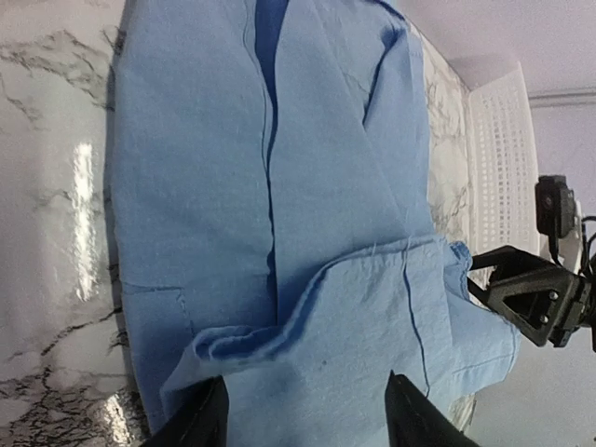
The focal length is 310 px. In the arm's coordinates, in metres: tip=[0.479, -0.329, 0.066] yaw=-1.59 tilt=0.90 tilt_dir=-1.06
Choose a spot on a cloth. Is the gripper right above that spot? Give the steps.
Cloth: pixel (286, 265)
Where the gripper would land: (266, 374)
Offset right in the image ≈ 0.025 m
Offset up in the image ≈ 0.037 m
Image right, in the arm's axes = (cos(yaw), sin(yaw)) = (cos(-1.59), sin(-1.59)) = (-0.019, -1.000)
Image up, in the arm's axes = (-sin(yaw), cos(yaw)) = (1.000, -0.019)
Move = offset right × image right + offset up × image up = 0.025 × (-0.019, -1.000) + 0.037 × (1.000, -0.019) = (0.037, -0.026) m
New position = tip + move = (0.479, -0.329) + (0.037, -0.026) = (0.516, -0.355) m
Distance to move = √(0.037² + (-0.026)²) = 0.045 m
Lined up (within 0.02 m)? 0.045 ≥ 0.02, so no
